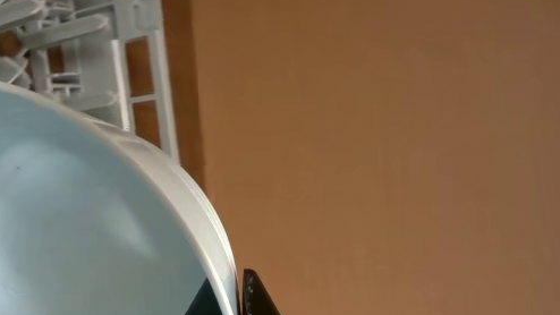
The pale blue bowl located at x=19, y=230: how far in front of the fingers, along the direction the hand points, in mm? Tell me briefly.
About 26mm along the axis.

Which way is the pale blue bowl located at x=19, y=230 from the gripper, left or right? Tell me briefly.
Left, I think.

